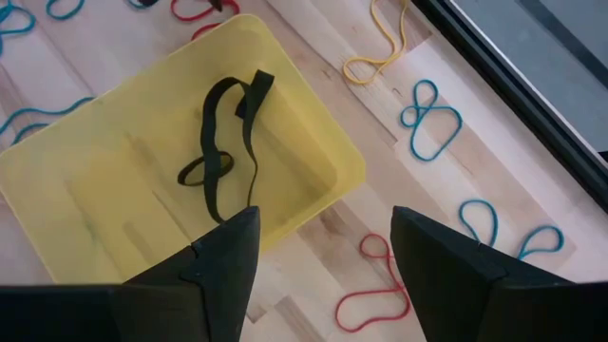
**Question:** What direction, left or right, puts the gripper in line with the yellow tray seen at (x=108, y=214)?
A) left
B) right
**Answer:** A)

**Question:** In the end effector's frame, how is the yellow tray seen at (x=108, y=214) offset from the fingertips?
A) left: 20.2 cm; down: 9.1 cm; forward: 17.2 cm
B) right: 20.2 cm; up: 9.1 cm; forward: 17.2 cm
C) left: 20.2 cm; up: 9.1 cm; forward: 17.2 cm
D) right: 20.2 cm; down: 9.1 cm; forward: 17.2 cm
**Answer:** A)

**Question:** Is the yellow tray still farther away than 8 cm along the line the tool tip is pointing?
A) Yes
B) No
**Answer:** A)

